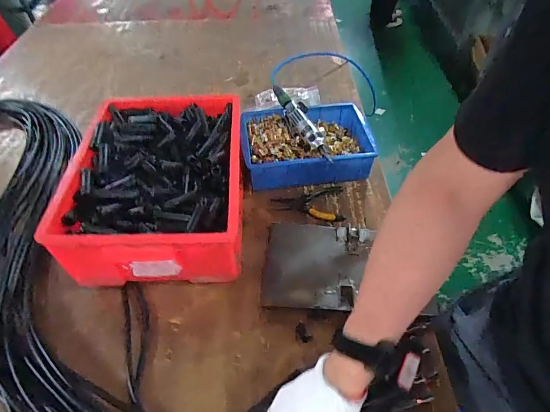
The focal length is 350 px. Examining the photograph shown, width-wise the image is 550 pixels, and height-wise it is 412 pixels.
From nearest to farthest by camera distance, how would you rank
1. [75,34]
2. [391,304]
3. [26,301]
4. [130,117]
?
[391,304], [26,301], [130,117], [75,34]

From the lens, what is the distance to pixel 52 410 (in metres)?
0.496

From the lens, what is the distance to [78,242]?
20.76 inches

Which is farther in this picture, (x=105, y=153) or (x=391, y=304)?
(x=105, y=153)

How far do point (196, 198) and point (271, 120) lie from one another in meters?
0.306

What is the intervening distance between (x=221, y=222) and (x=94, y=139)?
30.0cm

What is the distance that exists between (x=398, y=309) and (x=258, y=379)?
27.2cm

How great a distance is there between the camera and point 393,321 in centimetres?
36.7

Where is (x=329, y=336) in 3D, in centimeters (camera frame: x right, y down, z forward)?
(9.0, 21.6, 56.2)

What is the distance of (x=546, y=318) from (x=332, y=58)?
1.035 meters

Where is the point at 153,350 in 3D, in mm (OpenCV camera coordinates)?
(-201, 240, 574)

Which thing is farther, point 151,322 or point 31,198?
point 31,198

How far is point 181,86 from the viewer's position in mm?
1248

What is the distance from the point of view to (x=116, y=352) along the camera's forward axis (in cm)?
56.6

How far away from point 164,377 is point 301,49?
1.237 m

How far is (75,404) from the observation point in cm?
49.5

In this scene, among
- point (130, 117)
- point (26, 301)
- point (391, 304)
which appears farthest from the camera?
point (130, 117)

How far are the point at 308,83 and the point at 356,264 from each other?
2.470ft

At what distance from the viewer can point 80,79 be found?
1.141 metres

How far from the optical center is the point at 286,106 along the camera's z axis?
839mm

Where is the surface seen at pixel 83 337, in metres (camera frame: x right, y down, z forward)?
(-0.316, 0.219, 0.577)

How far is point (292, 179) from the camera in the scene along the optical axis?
778 mm

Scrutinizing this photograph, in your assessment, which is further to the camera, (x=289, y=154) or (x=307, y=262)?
(x=289, y=154)
